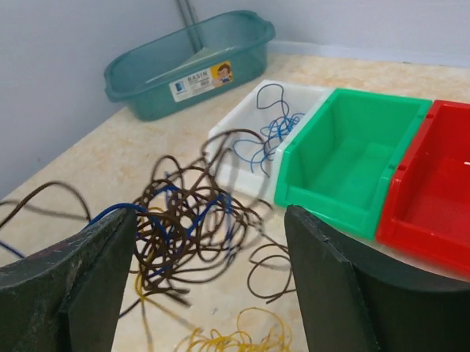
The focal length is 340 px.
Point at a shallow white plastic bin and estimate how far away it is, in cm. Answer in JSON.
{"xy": [250, 177], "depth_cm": 44.1}
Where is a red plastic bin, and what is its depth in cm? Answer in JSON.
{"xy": [468, 213], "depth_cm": 36.4}
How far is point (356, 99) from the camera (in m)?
0.45
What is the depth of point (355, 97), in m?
0.45
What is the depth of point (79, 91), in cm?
76.0
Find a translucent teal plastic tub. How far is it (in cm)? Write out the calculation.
Pixel: (157, 88)
Endpoints: (110, 99), (274, 30)
Size in pixels = sqrt((274 - 110)^2 + (99 - 30)^2) = 178 px
Actual size: about 34.8 cm
Depth = focal length * actual size / size in pixels = 340 * 34.8 / 178 = 66.5 cm
